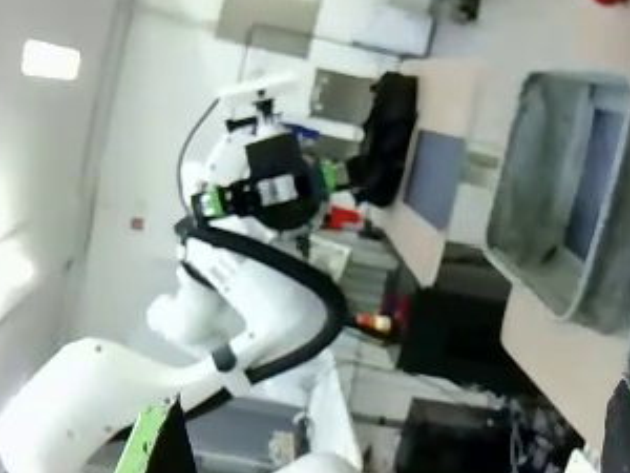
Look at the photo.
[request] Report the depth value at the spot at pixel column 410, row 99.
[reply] The spot at pixel column 410, row 99 sits about 250.1 cm away.
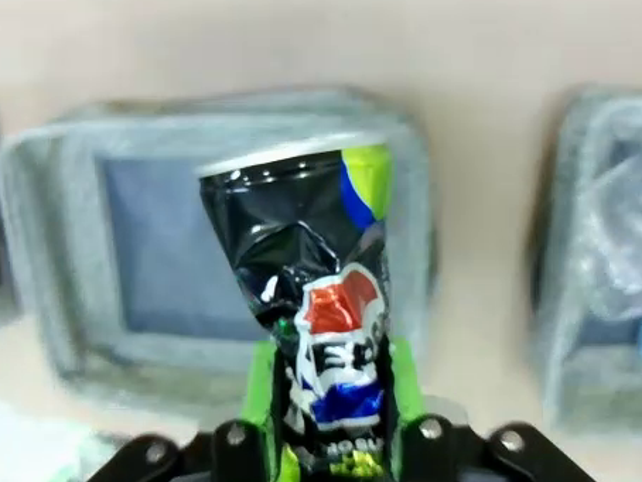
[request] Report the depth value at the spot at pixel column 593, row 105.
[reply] The spot at pixel column 593, row 105 sits about 26.6 cm away.
